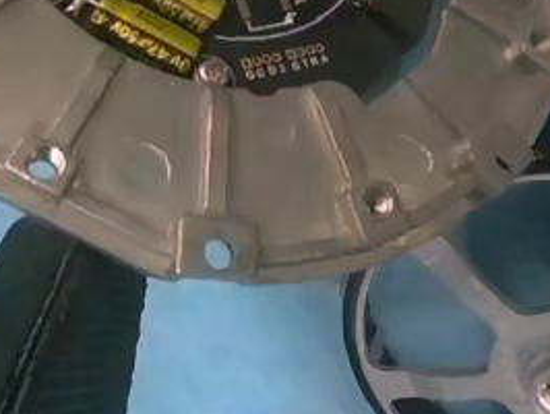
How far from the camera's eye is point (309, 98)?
0.091m

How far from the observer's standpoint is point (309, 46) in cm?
9.8

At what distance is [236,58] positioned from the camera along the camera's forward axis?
0.309 ft

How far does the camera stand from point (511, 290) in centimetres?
16.3

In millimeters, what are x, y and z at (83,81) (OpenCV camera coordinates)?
(-19, -13, 81)

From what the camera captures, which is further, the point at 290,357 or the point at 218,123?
the point at 290,357

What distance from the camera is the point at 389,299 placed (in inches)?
6.87

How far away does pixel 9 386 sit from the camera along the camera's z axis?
0.066 meters

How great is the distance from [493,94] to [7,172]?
2.23 inches

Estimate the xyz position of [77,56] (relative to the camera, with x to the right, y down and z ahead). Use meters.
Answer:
(-0.020, -0.015, 0.082)

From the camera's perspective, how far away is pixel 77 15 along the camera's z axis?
8.7cm

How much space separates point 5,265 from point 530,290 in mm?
113

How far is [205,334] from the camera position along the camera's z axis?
19.2 cm

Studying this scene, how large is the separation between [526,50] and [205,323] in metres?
0.113

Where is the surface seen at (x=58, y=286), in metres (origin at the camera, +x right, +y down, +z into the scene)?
(-0.020, 0.007, 0.076)

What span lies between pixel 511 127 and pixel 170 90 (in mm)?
41

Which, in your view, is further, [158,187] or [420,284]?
[420,284]

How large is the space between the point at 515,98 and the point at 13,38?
0.191ft

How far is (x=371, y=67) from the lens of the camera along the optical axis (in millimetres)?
99
